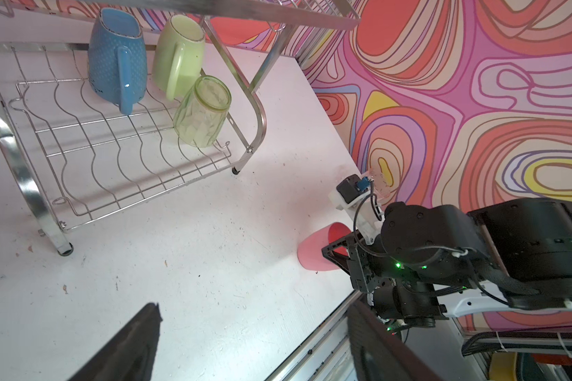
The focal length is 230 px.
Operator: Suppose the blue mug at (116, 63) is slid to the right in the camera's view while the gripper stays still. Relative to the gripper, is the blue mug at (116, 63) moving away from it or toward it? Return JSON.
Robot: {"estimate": "toward it"}
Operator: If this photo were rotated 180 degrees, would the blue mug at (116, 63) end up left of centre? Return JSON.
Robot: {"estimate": "no"}
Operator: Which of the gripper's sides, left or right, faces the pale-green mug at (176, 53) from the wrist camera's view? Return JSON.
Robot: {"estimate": "left"}
